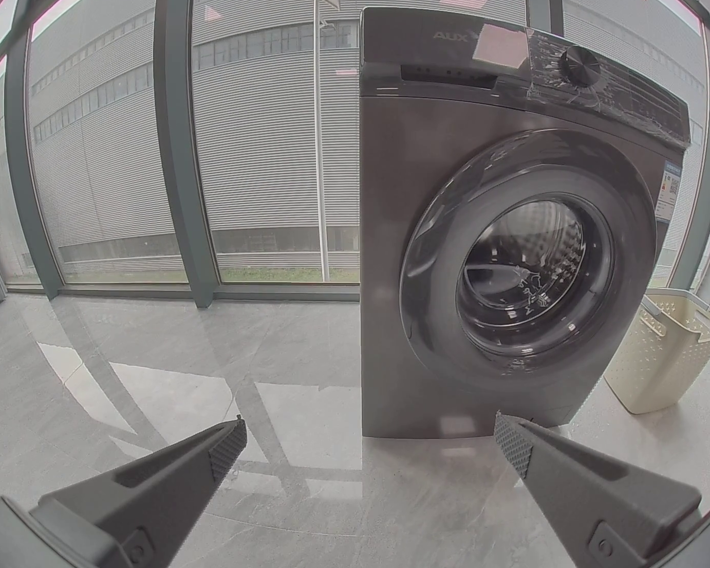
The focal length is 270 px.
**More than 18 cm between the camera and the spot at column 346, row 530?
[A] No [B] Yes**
[B]

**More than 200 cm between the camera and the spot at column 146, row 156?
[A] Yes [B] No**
[B]

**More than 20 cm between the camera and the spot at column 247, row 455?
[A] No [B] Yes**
[B]

